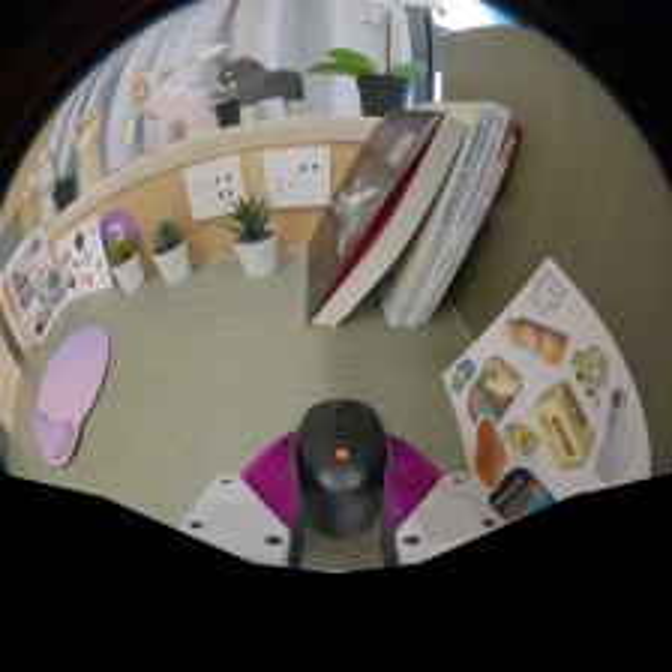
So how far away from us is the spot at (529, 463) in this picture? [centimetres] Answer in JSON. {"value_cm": 12.5}
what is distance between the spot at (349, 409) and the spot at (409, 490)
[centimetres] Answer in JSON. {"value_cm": 6.0}
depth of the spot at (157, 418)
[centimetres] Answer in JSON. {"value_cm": 20.3}
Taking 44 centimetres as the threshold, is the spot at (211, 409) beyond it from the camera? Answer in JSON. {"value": false}
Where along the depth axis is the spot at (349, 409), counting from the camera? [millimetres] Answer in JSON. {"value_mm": 143}
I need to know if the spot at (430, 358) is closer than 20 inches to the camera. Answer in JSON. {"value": true}
